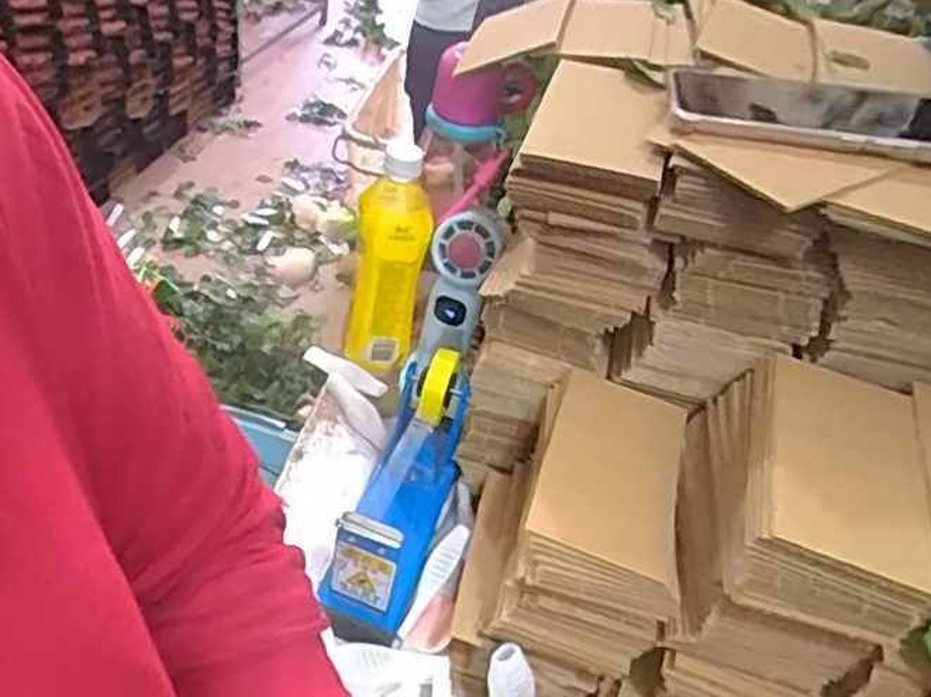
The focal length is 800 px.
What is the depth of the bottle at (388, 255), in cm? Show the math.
Endpoints: (402, 139), (377, 375)
Actual size: about 21.1 cm
Size in the image = sqrt((402 - 377)^2 + (375 - 139)^2) = 237 px
Depth = focal length * actual size / size in the image = 800 * 21.1 / 237 = 71.2 cm
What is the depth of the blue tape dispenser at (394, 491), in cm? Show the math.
Endpoints: (453, 350), (353, 620)
Actual size: about 20.9 cm
Size in the image = sqrt((453 - 353)^2 + (620 - 350)^2) = 288 px
Depth = focal length * actual size / size in the image = 800 * 20.9 / 288 = 58.1 cm
